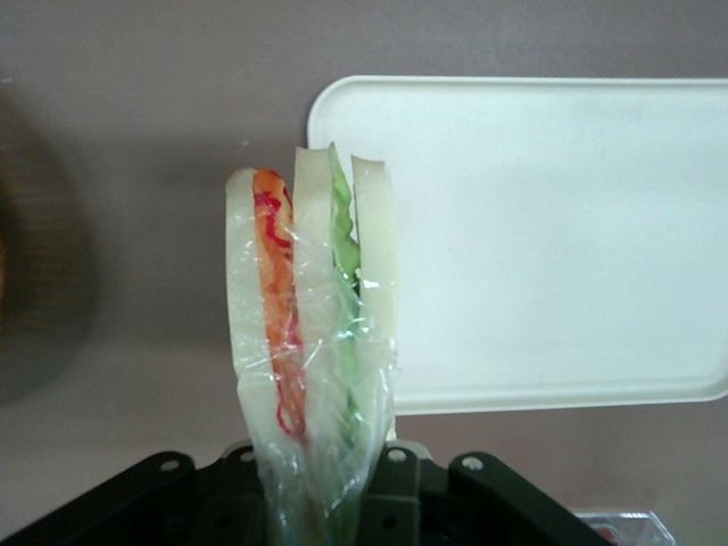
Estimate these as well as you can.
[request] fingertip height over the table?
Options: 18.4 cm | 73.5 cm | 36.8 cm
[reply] 18.4 cm
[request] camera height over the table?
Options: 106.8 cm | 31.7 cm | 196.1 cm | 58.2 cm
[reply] 31.7 cm
